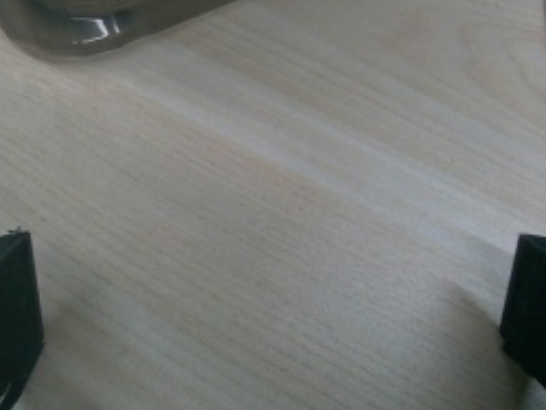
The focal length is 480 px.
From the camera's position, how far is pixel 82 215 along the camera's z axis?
0.105 metres

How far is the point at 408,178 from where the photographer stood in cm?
11.7

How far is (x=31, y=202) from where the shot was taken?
105 mm

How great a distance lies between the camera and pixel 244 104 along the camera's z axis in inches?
4.87

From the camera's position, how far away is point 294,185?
0.371 feet

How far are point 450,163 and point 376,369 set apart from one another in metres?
0.054

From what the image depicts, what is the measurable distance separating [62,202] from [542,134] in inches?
4.67

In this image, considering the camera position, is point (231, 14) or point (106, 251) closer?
point (106, 251)

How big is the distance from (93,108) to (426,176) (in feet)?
0.277

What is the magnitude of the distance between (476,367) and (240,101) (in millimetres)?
81

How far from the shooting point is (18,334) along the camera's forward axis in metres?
0.069

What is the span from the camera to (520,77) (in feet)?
0.444

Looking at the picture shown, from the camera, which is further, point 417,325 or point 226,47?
point 226,47

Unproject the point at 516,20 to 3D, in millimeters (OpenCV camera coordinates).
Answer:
(70, -53, 146)

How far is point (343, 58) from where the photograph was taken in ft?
0.440

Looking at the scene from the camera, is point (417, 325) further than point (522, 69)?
No

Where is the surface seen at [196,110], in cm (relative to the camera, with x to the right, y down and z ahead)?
(-2.0, -2.4, 12.2)

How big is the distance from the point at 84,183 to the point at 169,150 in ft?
0.071

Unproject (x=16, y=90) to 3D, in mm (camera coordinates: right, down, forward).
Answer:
(-68, -30, 120)

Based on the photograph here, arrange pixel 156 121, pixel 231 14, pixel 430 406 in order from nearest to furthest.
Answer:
pixel 430 406
pixel 156 121
pixel 231 14

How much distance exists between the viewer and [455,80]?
133 mm

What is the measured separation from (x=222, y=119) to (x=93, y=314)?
0.057 m

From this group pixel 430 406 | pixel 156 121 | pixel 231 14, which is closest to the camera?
pixel 430 406
